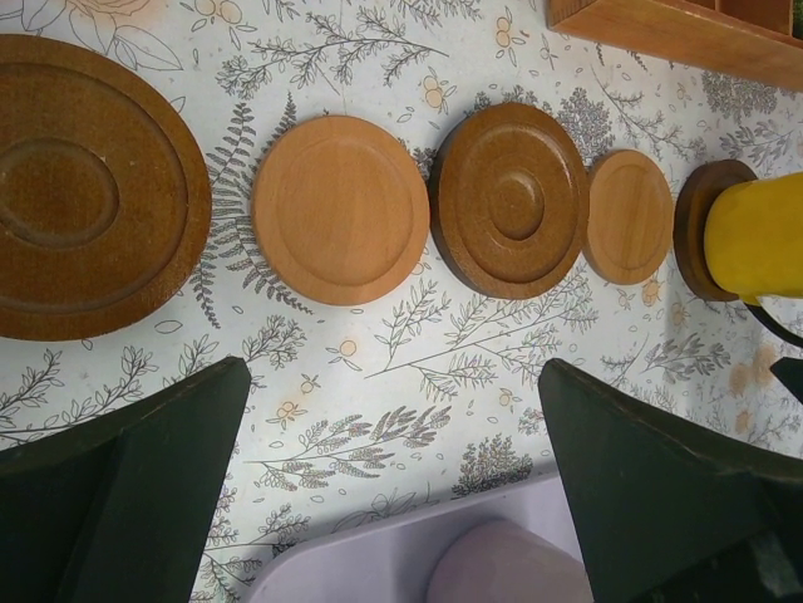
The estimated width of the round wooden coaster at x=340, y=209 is 8.7 cm.
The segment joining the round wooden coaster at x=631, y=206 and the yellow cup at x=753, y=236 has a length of 8.5 cm.
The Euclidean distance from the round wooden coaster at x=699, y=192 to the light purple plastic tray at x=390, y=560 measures 32.6 cm.
